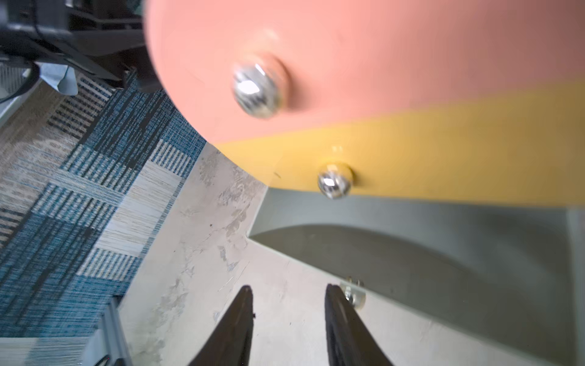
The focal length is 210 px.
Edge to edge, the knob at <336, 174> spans 2cm.
